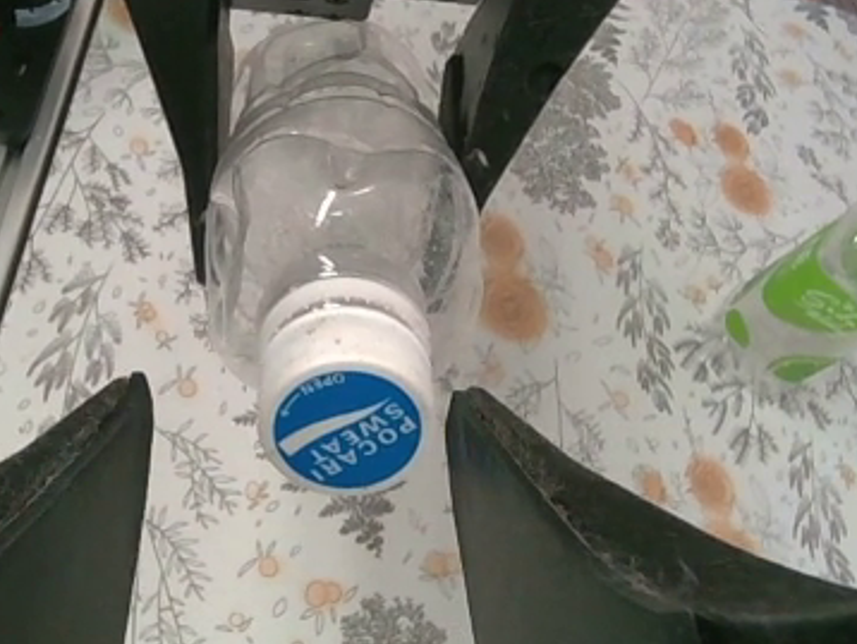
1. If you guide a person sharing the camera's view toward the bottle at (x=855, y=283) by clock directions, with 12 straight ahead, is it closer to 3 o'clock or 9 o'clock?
3 o'clock
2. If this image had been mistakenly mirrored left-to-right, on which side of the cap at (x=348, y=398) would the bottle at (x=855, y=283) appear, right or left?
left
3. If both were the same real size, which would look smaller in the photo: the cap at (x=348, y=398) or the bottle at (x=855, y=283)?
the bottle
